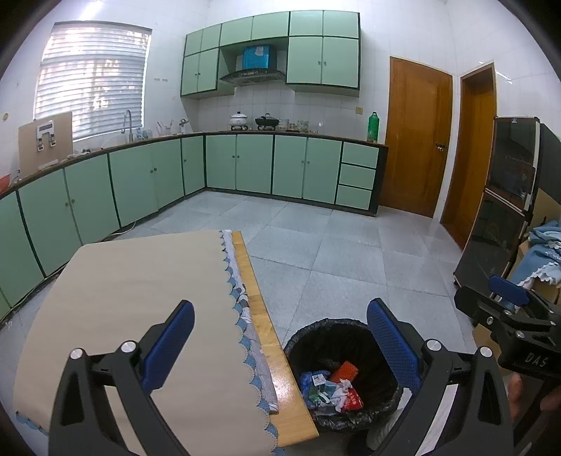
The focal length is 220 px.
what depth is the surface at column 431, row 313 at 941mm.
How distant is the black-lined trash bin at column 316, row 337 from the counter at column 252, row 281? 279mm.
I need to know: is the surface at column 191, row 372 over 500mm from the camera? No.
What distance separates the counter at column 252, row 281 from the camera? 449mm.
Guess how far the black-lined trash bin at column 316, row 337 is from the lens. 568mm.
